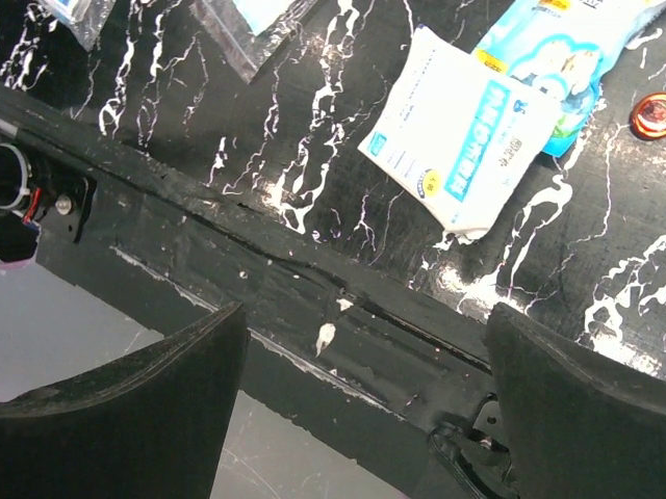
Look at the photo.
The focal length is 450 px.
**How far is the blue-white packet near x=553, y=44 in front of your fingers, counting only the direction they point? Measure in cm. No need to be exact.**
Roughly 18 centimetres ahead of the tips.

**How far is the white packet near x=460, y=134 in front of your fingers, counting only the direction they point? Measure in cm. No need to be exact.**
Roughly 15 centimetres ahead of the tips.

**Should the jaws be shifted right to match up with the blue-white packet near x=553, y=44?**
Yes

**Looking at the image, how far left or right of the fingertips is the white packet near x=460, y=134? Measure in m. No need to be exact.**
Best guess: 0.06 metres right.

